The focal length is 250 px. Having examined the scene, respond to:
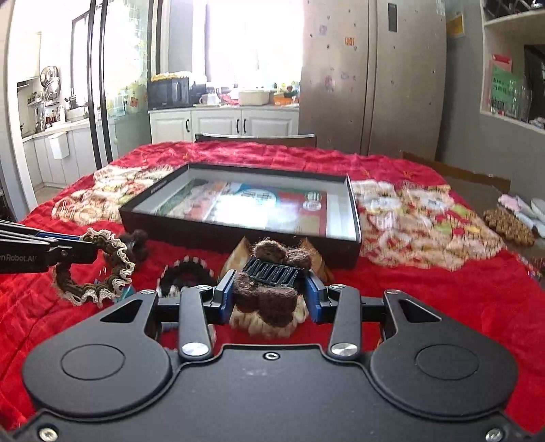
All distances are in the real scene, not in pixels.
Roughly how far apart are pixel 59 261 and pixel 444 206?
0.59 m

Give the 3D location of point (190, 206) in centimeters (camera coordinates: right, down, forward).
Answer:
(-12.9, -1.2, 39.7)

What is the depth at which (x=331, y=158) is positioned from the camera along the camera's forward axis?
2.147ft

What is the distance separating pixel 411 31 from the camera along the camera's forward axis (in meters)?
1.04

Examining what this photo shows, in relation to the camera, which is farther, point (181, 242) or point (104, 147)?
point (104, 147)

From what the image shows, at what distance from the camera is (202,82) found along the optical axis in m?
2.01

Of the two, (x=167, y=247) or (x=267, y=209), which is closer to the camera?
(x=167, y=247)

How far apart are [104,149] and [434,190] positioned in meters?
2.16

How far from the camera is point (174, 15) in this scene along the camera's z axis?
1841 mm

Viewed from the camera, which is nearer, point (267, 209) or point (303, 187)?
point (267, 209)

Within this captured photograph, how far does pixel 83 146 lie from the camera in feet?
6.79

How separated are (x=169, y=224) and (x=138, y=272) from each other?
7.2 cm

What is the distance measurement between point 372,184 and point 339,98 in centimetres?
106.8

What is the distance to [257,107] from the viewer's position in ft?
5.98

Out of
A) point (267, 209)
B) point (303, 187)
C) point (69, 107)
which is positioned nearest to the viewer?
point (267, 209)

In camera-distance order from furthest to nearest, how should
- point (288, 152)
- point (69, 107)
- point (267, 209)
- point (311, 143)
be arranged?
point (69, 107)
point (311, 143)
point (288, 152)
point (267, 209)

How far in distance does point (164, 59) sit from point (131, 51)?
15.69 inches

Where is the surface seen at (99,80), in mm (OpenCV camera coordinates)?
(-1299, -1019, 1402)

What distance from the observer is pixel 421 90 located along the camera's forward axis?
1197 mm

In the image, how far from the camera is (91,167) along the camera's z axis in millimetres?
2152

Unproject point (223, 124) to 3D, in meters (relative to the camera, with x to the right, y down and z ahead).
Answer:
(-0.375, -0.718, 1.921)

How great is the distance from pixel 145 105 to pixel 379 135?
2.07 m

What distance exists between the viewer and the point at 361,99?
131.8 cm
